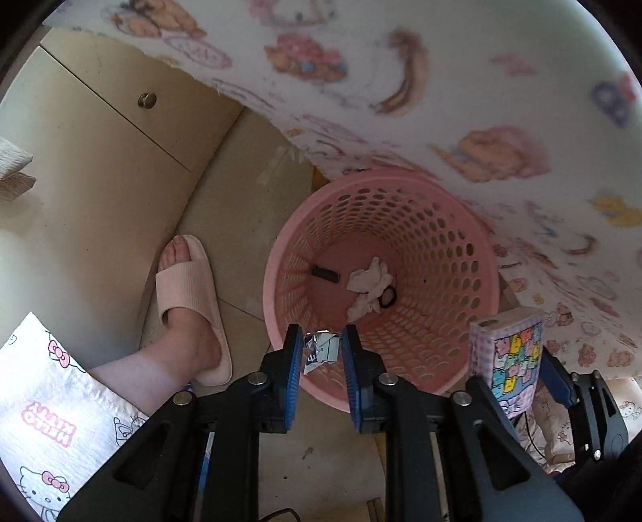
### Which has the lower depth value, the surface at (280, 316) or the surface at (274, 453)?
the surface at (280, 316)

### Tell me how far it is between the surface at (447, 274) and the surface at (274, 453).
51.1 centimeters

### So is the surface at (380, 301) further from the camera than 20 centimeters, would you say? Yes or no?
yes

### What distance separates the surface at (458, 365) from the camera?
22.5 centimeters

### Distance from camera: which is greater, the surface at (435, 149) or the surface at (153, 230)?
the surface at (153, 230)

### Report the point-to-point distance between the surface at (153, 230) and the surface at (380, 301).
40.2 centimeters

### From the camera's point of view, is the surface at (447, 274) more than 14 centimeters away? Yes or no?
yes

